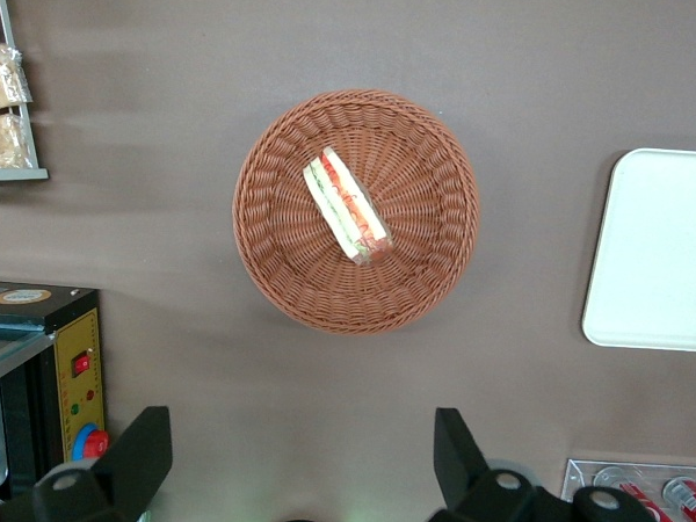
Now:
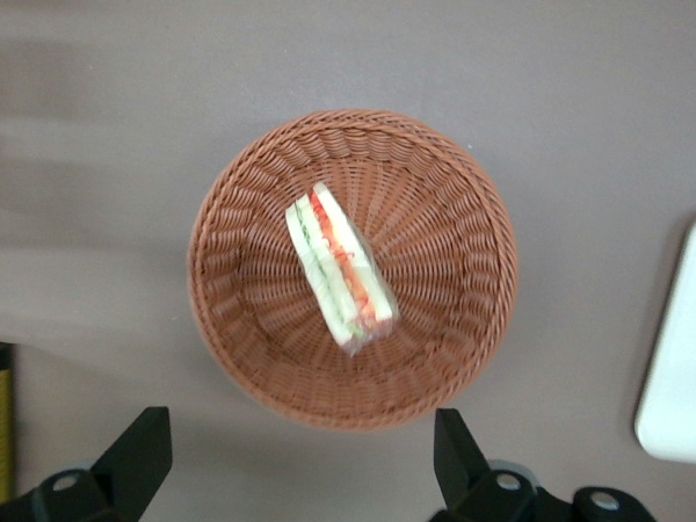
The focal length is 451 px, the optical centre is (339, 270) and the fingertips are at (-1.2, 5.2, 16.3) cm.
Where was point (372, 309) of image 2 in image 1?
[371, 232]
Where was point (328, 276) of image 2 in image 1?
[339, 213]
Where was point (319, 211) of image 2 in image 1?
[329, 168]
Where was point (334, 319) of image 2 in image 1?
[345, 241]
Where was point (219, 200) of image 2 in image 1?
[254, 164]
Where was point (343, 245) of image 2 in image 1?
[348, 190]
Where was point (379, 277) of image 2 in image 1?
[377, 214]
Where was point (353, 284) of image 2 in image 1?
[357, 216]
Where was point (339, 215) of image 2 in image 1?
[343, 169]
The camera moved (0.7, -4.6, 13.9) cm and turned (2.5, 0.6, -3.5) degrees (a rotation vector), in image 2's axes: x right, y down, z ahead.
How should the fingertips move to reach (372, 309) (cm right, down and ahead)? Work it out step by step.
Match in image 1: (371, 232)
Lens distortion: small
With the camera's turn undone = (371, 232) rotated by (-2.5, -0.6, 3.5) degrees = (368, 254)
Shift in y = 254 − 309 = -55 px
Pixels from centre = 254 − 270 = -16 px
Depth = (focal length × move down − pixels from centre × move ahead) / shift = (451 × (-4.6) − (-16) × 13.9) / (-55) = (-2074.6 − (-222.4)) / (-55) = -1852.2 / (-55) = 33.7 cm
Right of the camera = (x − centre x) × depth / focal length = (372 − 339) × 33.7 / 451 = 2.5 cm
Down from the camera = (y − centre y) × depth / focal length = (309 − 270) × 33.7 / 451 = 2.9 cm
Offset = (right, down, depth) − fingertips = (2.5, 2.9, 33.7) − (-1.2, 5.2, 16.3) = (3.7, -2.3, 17.4) cm
If I closed now, would that point be between the fingertips? no
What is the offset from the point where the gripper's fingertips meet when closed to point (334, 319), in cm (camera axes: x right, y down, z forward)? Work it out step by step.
Match in image 1: (345, 241)
Lens distortion: small
With the camera's turn undone = (345, 241) rotated by (-2.5, -0.6, 3.5) degrees = (341, 261)
Shift in y = 261 − 319 = -58 px
Pixels from centre = 261 − 270 = -9 px
Depth = (focal length × move down − pixels from centre × move ahead) / shift = (451 × (-4.6) − (-9) × 13.9) / (-58) = (-2074.6 − (-125.1)) / (-58) = -1949.5 / (-58) = 33.6 cm
Right of the camera = (x − centre x) × depth / focal length = (334 − 339) × 33.6 / 451 = -0.4 cm
Down from the camera = (y − centre y) × depth / focal length = (319 − 270) × 33.6 / 451 = 3.7 cm
Offset = (right, down, depth) − fingertips = (-0.4, 3.7, 33.6) − (-1.2, 5.2, 16.3) = (0.8, -1.5, 17.3) cm
If I closed now, would that point be between the fingertips? no
